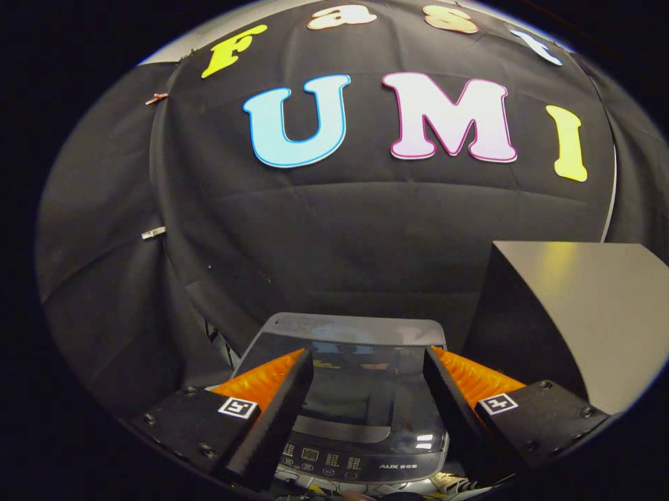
Query: Between the black cloth wall @ (363, 229) and point (358, 204), what's the distance? (in cm) Roughly is fine.
Result: Roughly 8 cm
Query: What distance separates point (445, 362) from the camera? (in cm) Roughly is fine.
Result: Roughly 11 cm
Query: What depth would a depth sensor at the camera report for point (500, 259)? (in cm) Roughly is fine.
Result: Roughly 21 cm
Query: Is it more than 40 cm from the camera to point (253, 268)?
Result: Yes
Query: the depth at the black cloth wall @ (363, 229)? (in cm) Roughly is fine.
Result: Roughly 62 cm
